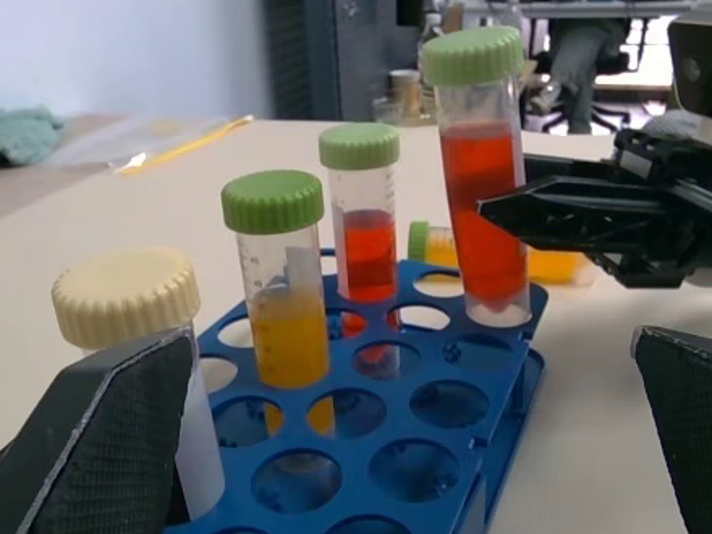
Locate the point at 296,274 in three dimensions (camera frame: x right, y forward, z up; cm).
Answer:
(-2.0, 21.3, -0.3)

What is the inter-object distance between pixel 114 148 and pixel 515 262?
58.5 centimetres

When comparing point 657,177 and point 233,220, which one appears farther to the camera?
point 657,177

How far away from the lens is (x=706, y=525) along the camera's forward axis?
0.263 feet

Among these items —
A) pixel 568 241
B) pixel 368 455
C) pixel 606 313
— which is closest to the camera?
pixel 368 455

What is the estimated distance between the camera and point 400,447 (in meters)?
0.209

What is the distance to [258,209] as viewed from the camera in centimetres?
20.0

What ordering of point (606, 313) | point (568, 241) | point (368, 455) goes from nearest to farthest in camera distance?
1. point (368, 455)
2. point (568, 241)
3. point (606, 313)

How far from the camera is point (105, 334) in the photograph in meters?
0.142

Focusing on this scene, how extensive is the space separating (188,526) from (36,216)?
459mm

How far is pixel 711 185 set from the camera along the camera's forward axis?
247 mm

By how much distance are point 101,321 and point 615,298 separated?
0.304 metres

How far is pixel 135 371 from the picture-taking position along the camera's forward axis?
0.080 meters

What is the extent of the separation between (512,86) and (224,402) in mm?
151

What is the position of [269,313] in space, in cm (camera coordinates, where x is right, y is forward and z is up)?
(-3.0, 21.9, -1.6)

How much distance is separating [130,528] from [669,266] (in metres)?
0.236

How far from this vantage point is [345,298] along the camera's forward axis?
29.1 centimetres

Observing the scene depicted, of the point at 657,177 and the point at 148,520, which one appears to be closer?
the point at 148,520

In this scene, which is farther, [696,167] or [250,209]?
[696,167]

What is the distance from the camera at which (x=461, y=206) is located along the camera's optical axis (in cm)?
24.3

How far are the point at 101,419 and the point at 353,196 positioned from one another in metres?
0.206

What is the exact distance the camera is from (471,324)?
0.866 feet

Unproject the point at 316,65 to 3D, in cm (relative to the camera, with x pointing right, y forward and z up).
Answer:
(-7.8, 126.7, 39.6)
